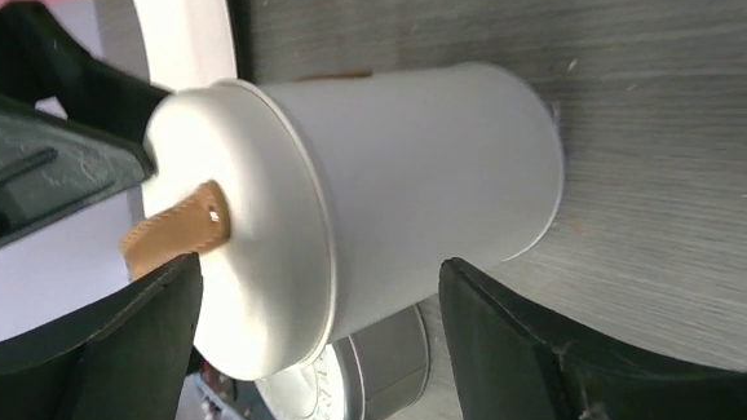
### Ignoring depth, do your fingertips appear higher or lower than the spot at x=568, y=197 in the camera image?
lower

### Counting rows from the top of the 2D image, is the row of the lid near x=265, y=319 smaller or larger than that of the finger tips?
larger

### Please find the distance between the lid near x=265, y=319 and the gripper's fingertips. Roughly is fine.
~1 inch

